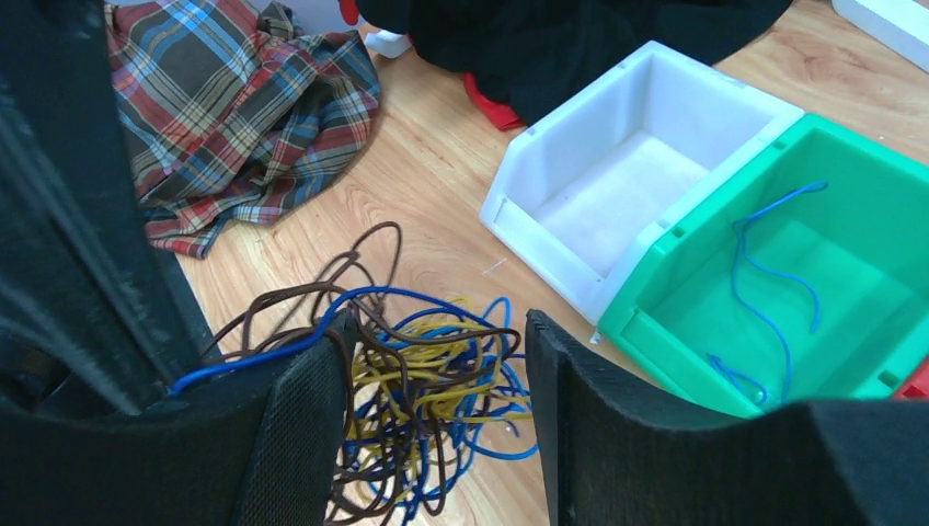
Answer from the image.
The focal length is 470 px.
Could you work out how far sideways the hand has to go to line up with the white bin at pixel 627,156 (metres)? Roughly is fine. 0.15 meters right to line up with the white bin at pixel 627,156.
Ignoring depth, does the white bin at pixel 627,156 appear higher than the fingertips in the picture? Yes.
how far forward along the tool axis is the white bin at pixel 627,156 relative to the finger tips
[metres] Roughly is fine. Something like 0.24 meters.
